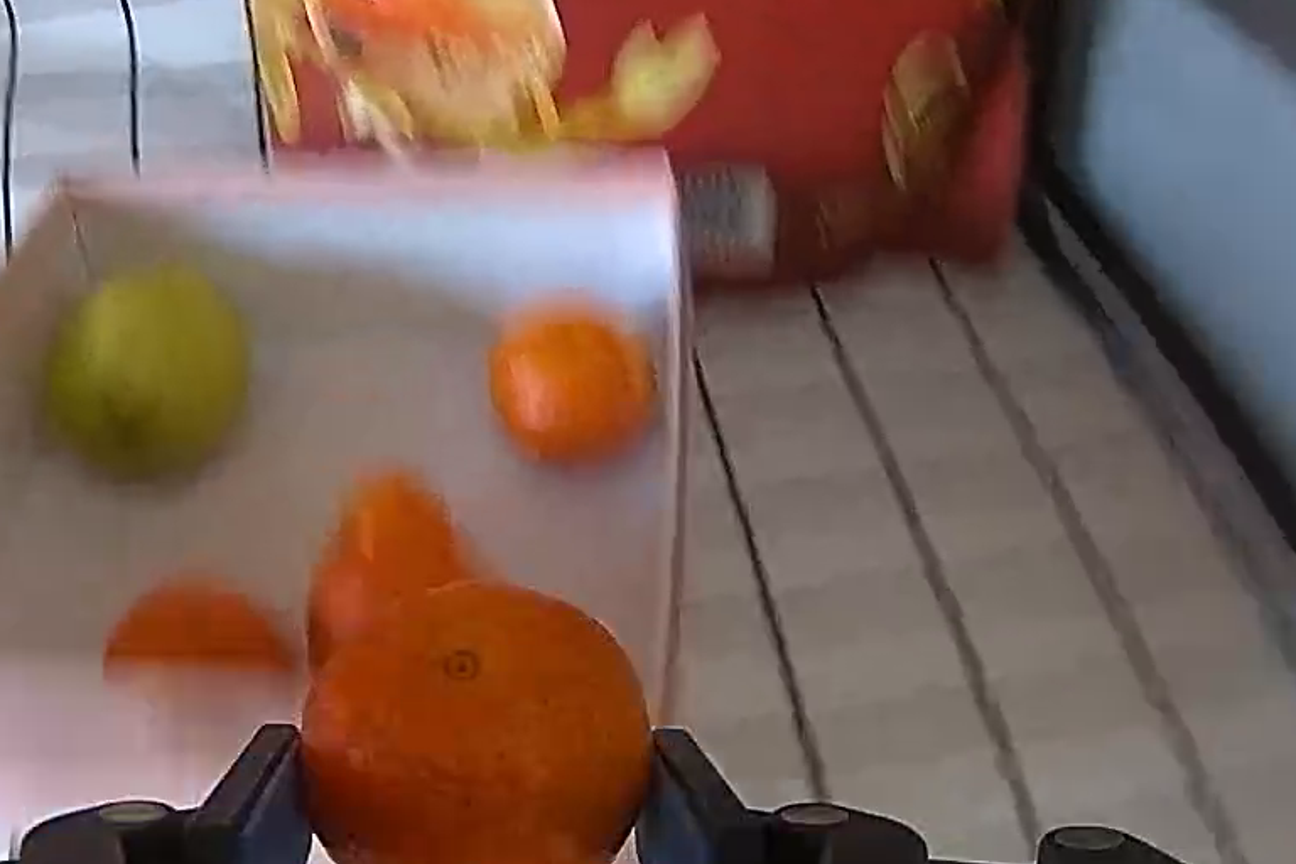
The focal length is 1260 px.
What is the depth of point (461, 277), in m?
0.379
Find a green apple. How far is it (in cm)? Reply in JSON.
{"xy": [149, 353], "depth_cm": 34.1}
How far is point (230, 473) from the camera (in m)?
0.368
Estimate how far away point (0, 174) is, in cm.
42.7
